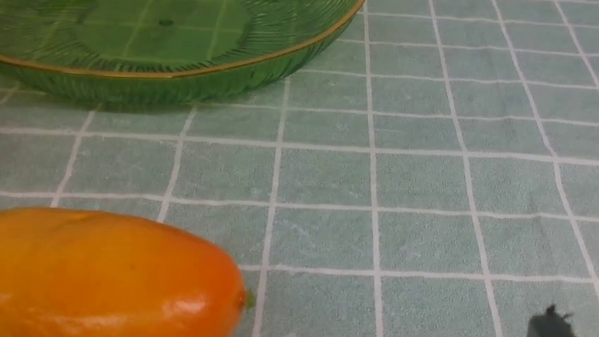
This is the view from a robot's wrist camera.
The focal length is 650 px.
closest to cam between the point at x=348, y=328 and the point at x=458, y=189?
the point at x=348, y=328

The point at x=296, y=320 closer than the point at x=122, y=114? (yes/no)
yes

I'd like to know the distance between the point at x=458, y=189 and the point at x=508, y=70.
roughly 12.2 cm

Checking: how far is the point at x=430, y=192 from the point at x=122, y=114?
roughly 16.4 cm

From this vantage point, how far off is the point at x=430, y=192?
roughly 31.1 cm

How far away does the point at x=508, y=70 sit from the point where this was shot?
roughly 39.7 cm

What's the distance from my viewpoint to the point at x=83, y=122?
roughly 34.8 cm

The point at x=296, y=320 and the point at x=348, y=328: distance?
roughly 2.0 cm

